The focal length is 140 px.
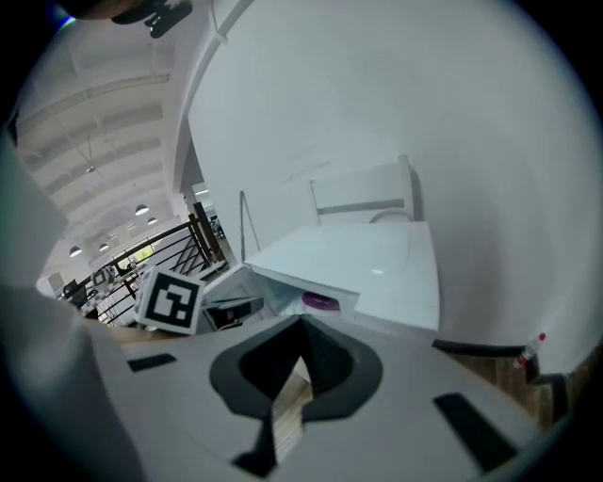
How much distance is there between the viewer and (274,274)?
0.311 metres

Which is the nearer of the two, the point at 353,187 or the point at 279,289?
the point at 353,187

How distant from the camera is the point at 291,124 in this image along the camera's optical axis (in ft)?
1.527

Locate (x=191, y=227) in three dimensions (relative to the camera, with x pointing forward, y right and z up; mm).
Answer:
(2193, -2021, 282)

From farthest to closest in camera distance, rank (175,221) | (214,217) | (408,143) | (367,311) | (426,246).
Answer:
(214,217)
(175,221)
(408,143)
(426,246)
(367,311)

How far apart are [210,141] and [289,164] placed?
91.2 centimetres

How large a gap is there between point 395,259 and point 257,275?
355mm

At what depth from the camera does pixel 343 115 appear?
13.69 inches

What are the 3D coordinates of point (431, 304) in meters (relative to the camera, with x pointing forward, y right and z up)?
(0.119, 0.141, -0.068)

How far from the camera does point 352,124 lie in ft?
1.140

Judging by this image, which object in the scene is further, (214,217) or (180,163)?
(214,217)

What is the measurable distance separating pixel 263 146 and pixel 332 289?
0.707 meters

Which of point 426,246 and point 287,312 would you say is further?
point 287,312

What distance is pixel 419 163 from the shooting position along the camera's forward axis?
0.289 metres

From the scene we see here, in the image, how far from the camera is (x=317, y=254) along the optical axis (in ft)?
1.026

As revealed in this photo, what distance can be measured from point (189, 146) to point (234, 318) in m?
2.785

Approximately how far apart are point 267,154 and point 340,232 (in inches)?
20.82

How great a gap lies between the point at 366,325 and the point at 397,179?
1.209ft

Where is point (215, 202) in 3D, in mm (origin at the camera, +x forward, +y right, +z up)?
(1287, -894, 407)

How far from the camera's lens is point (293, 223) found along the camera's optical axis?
2.287 ft

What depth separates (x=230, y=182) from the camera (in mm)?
928

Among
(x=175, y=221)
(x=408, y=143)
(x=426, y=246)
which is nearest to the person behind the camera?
(x=426, y=246)

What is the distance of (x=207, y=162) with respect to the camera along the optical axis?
3.459ft
